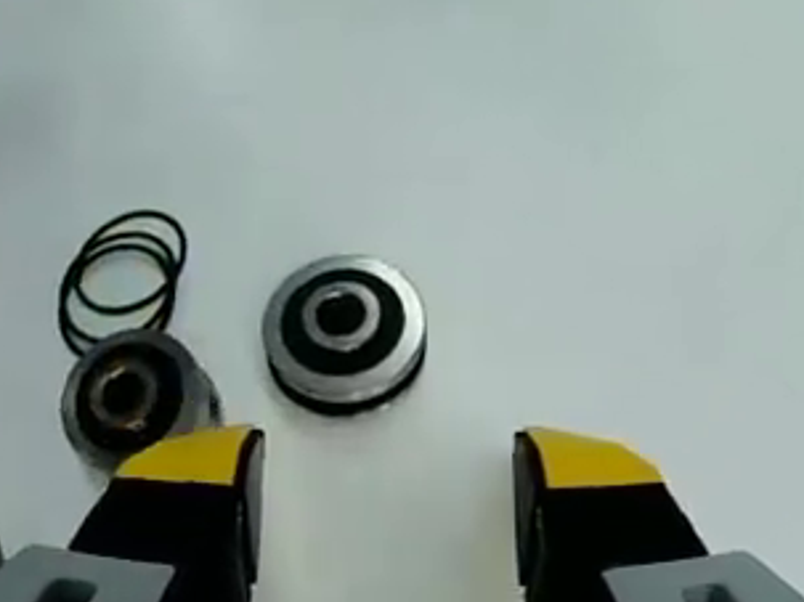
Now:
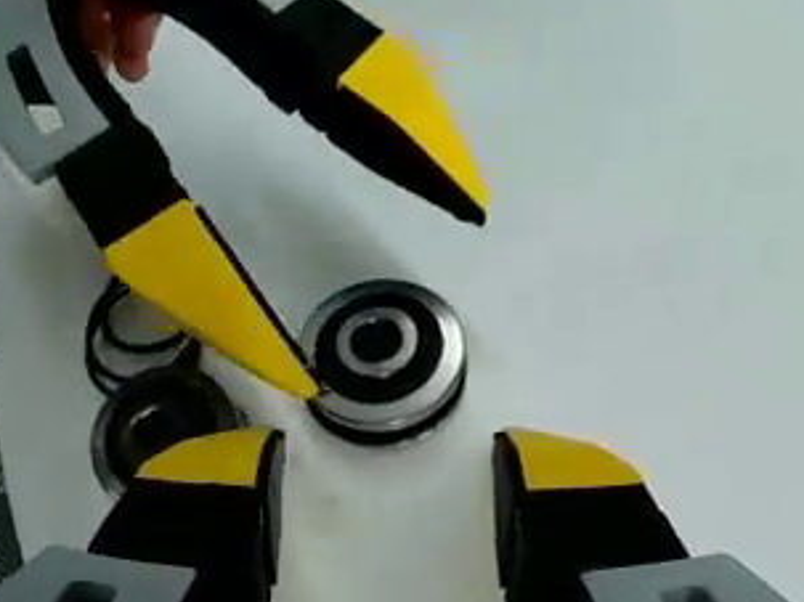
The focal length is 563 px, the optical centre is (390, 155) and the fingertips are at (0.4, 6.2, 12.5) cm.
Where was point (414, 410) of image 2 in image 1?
[374, 383]
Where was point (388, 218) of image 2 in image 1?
[357, 191]
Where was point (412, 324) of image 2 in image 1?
[375, 300]
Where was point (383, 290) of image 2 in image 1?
[349, 266]
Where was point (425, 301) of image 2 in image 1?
[389, 277]
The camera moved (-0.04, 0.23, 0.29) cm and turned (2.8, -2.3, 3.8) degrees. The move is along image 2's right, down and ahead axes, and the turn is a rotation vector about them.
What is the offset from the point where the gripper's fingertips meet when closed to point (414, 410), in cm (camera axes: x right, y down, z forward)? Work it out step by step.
Same point in image 1: (374, 383)
Lens distortion: too large to triangulate
Estimated depth ~ 12.1 cm
Right of the camera ~ 0.6 cm
Down from the camera ~ 5.9 cm
From the fingertips = (right, down, depth) - fingertips = (0.6, 5.9, 12.1) - (0.4, 6.2, 12.5) = (0.2, -0.3, -0.4) cm
Would the fingertips close on that exact spot? yes
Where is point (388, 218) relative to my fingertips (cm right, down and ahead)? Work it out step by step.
Same point in image 1: (357, 191)
Lens distortion: small
Without the rotation = (357, 191) rotated by (-2.8, 2.3, -3.8) degrees = (383, 220)
Shift in x = 383 - 388 = -5 px, too small to triangulate
Estimated depth ~ 19.0 cm
Right of the camera = (x - centre x) * depth / focal length = (388 - 390) * 19.0 / 563 = -0.1 cm
Down from the camera = (y - centre y) * depth / focal length = (218 - 155) * 19.0 / 563 = 2.1 cm
From the fingertips = (right, down, depth) - fingertips = (-0.1, 2.1, 19.0) - (0.4, 6.2, 12.5) = (-0.5, -4.1, 6.5) cm
Would the fingertips close on that exact spot? no
